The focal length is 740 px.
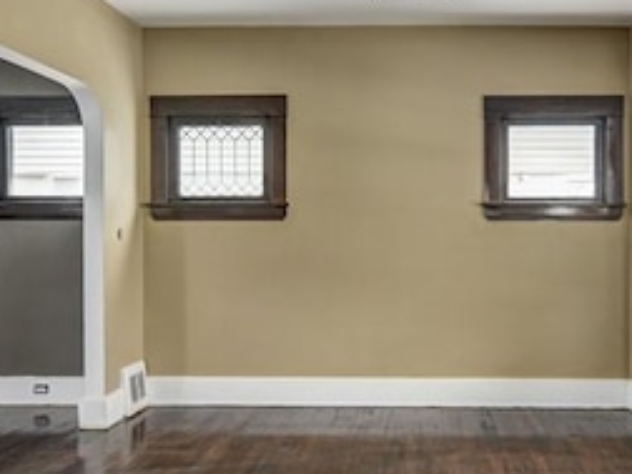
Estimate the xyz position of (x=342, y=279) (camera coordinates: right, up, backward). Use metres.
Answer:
(0.22, -0.32, -5.52)

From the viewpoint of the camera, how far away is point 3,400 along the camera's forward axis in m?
5.88

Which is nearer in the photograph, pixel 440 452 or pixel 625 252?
pixel 440 452

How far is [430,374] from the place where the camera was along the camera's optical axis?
5.41 m

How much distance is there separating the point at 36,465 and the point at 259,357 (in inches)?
68.7

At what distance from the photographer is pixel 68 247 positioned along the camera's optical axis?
5817 millimetres

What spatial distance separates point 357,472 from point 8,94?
3882mm

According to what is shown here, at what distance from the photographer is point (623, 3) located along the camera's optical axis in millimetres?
4754

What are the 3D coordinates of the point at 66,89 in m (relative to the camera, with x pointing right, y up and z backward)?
(-1.68, 1.02, -5.39)

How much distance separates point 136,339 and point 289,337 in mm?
1102

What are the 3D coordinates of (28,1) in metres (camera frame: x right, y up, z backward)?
(-1.50, 1.25, -4.19)

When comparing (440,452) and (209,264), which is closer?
(440,452)

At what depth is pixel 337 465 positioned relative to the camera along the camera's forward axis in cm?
412

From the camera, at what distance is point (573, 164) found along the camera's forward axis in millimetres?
5336

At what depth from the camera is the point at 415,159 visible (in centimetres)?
543

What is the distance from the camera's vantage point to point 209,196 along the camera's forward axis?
573 cm

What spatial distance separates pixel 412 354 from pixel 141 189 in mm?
2346

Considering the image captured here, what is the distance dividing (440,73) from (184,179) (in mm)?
2071

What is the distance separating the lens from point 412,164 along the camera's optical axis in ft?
17.8

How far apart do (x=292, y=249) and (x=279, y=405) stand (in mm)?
1150
